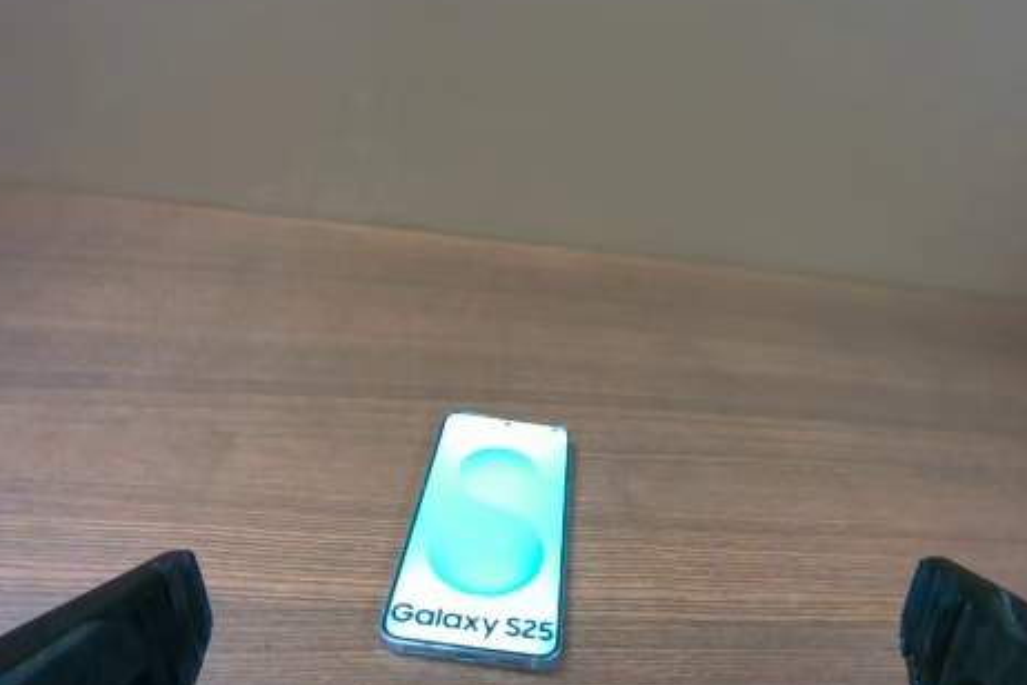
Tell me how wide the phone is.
6.8 cm

